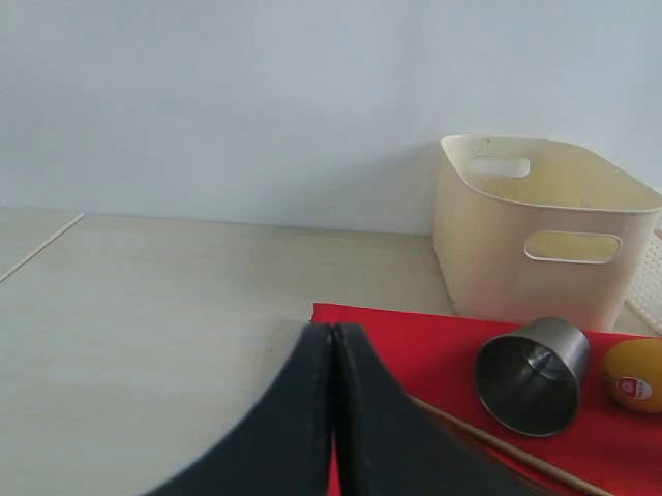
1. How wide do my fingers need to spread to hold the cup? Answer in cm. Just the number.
7.6
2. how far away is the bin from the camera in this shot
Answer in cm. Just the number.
42.9
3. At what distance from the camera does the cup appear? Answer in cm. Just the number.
41.1
